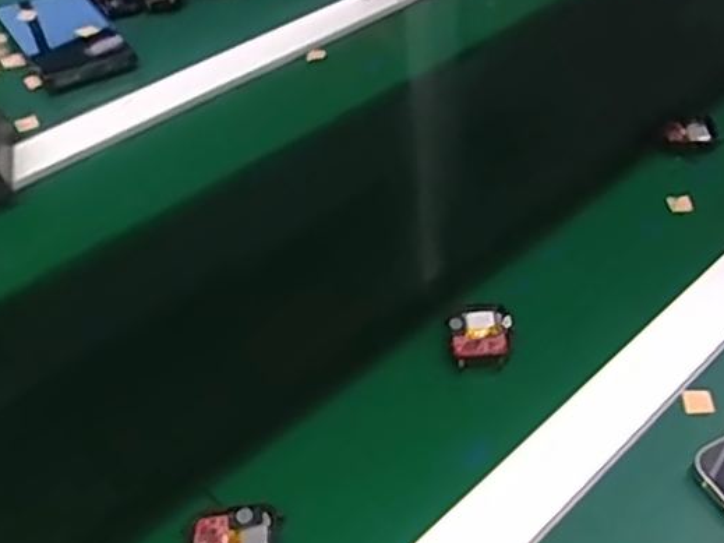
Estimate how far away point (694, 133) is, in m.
0.608
